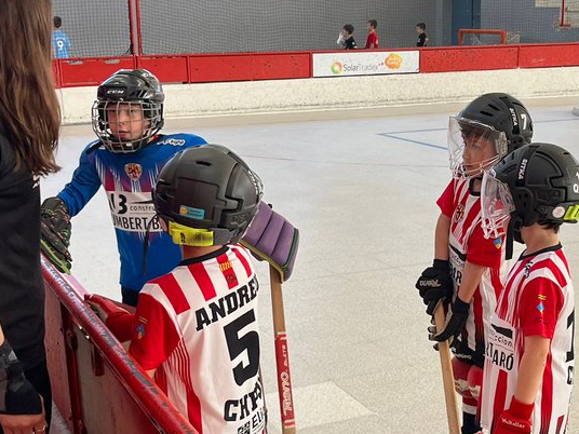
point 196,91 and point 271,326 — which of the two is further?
point 196,91

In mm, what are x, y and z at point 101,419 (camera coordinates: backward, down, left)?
(-2829, 594, 551)

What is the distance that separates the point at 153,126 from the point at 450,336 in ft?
4.47

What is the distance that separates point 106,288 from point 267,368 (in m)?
1.96

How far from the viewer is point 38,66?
2.26 metres

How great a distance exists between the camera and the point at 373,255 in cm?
759

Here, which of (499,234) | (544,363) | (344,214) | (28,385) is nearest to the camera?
(28,385)

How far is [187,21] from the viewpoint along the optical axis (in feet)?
81.3

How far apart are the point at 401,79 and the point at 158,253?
1554cm

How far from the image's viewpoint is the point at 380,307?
6268 millimetres

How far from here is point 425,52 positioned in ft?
62.2

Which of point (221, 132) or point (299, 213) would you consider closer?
point (299, 213)

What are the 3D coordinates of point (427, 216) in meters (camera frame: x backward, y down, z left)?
(-8.97, 0.00, -1.30)

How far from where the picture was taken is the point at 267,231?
10.3 feet

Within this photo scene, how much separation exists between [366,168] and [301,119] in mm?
5342

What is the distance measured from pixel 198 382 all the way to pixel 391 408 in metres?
2.35

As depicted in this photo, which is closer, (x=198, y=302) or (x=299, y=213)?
(x=198, y=302)

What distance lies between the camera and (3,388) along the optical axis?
2.20 meters

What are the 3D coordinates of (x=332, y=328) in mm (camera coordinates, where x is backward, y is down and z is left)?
(-5862, 687, -264)

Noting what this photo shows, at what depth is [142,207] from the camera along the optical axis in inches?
146

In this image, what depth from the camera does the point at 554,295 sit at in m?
2.68

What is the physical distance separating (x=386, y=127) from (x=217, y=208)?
1320 cm

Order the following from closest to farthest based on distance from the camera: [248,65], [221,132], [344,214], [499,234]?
[499,234], [344,214], [221,132], [248,65]
